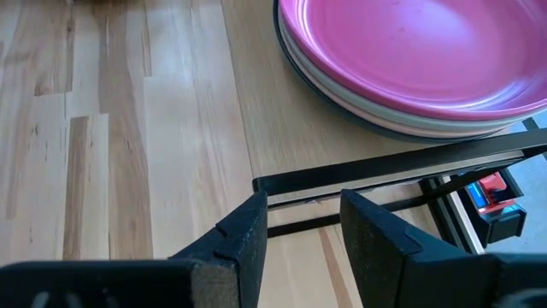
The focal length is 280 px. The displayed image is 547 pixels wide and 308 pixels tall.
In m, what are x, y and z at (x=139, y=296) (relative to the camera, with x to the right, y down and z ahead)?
(-0.018, 0.019, 0.036)

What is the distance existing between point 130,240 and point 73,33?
31.0 centimetres

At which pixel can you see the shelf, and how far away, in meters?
(385, 175), 0.149 meters

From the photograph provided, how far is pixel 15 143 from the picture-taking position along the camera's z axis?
32.2cm

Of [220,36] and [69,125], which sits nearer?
[69,125]

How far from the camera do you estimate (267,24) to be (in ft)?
0.75

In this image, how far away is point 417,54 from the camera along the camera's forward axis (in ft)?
0.59

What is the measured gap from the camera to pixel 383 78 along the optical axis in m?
0.17

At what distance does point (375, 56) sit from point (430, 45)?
4.1cm

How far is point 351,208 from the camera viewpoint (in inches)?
3.53

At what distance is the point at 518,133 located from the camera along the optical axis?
16.7 centimetres

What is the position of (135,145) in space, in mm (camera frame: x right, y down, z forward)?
(-173, -10, 333)

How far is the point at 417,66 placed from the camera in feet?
0.58

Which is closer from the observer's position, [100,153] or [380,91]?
[380,91]

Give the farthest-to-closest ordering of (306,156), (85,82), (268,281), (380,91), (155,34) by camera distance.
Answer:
(155,34)
(85,82)
(268,281)
(306,156)
(380,91)

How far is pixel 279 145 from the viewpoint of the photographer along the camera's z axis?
0.616 ft

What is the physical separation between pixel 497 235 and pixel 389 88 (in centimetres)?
27.8

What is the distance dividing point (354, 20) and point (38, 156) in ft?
1.20
